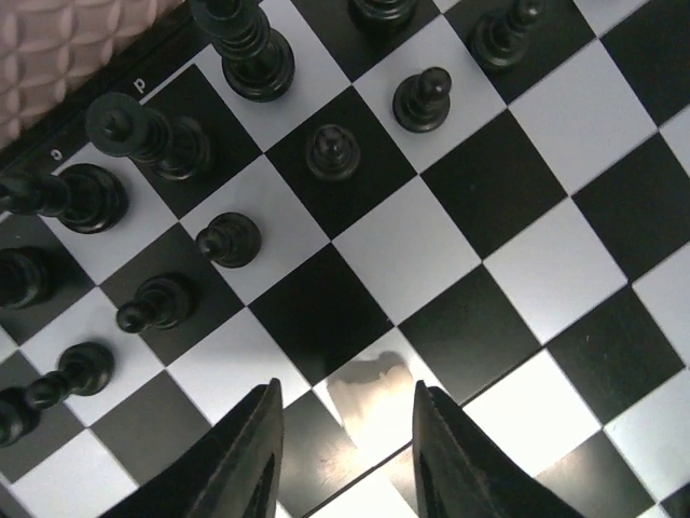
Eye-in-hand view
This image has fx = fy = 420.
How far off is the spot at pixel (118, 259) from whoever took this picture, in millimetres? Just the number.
123

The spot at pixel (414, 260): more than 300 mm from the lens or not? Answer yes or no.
no

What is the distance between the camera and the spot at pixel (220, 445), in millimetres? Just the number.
64

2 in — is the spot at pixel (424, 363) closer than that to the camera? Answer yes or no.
no

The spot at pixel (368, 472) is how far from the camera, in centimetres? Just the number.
13.0

